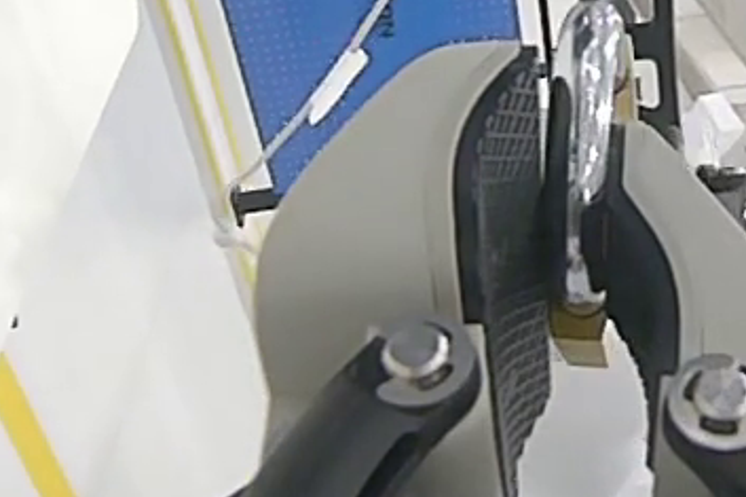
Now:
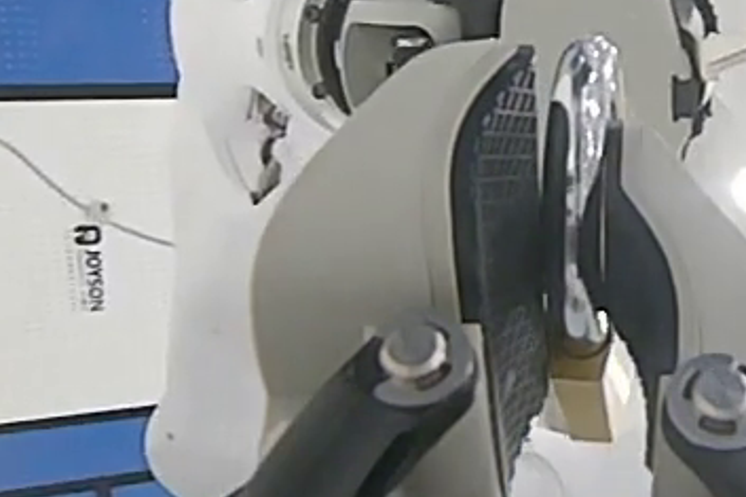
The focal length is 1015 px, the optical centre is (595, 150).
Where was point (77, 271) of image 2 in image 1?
hidden
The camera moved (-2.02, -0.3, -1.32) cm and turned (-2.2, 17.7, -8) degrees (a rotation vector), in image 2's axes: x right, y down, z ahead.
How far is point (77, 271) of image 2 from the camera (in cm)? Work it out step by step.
In image 1: hidden, so can't triangulate
Estimated depth ≈ 362.3 cm
